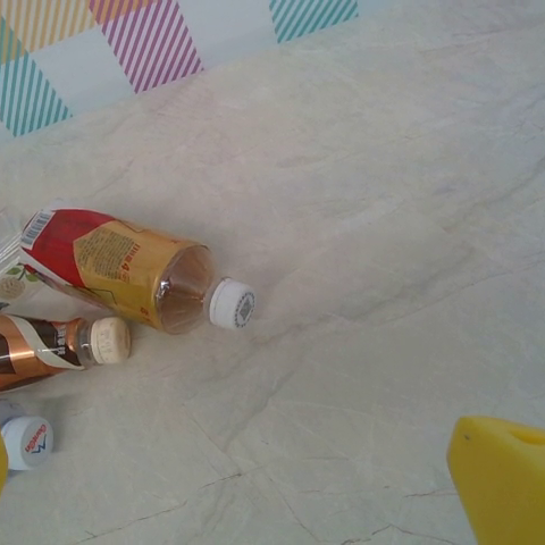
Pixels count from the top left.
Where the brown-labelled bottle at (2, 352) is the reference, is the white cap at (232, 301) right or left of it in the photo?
right
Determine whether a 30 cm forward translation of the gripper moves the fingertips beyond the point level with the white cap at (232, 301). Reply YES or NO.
YES
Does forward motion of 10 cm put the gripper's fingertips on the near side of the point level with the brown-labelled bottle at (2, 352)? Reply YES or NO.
YES
